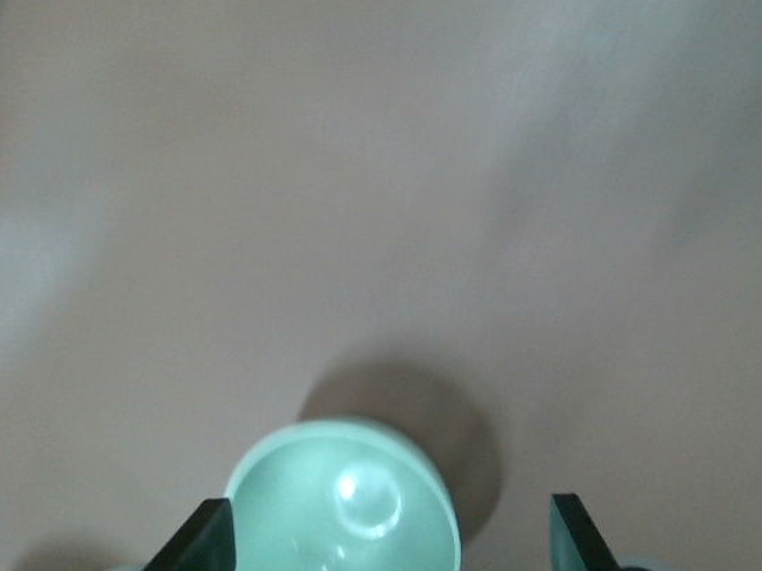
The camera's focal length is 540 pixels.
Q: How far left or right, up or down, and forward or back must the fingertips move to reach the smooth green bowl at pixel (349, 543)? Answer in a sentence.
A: The move is 0.035 m left, 0.094 m down and 0.136 m forward.
